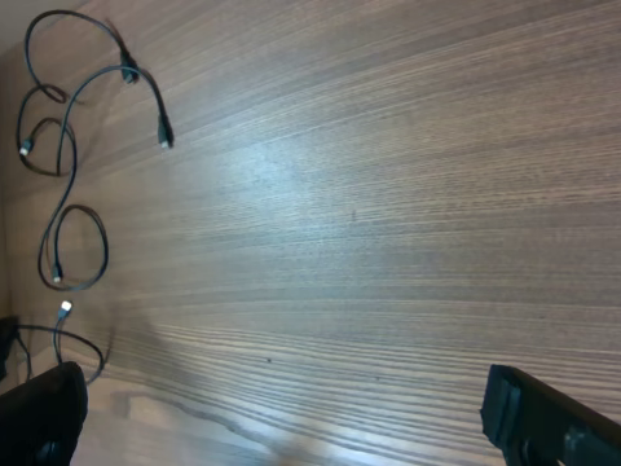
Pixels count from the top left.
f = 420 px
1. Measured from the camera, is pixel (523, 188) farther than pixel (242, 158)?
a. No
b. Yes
a.
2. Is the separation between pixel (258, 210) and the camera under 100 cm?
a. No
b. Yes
b.
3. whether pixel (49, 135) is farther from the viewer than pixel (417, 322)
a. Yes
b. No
a.
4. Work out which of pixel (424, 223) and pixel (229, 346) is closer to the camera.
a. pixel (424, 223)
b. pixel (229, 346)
a.
